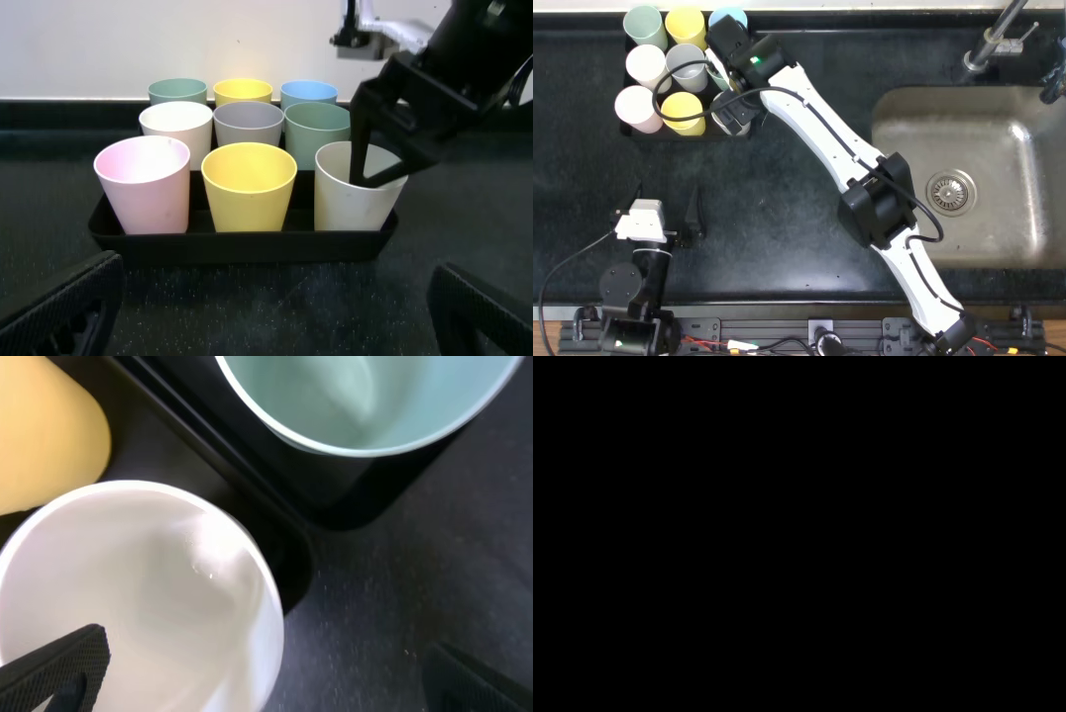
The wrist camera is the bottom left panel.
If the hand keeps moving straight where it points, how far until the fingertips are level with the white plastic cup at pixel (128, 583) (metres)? 0.043 metres forward.
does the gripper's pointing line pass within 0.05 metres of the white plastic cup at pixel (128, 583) no
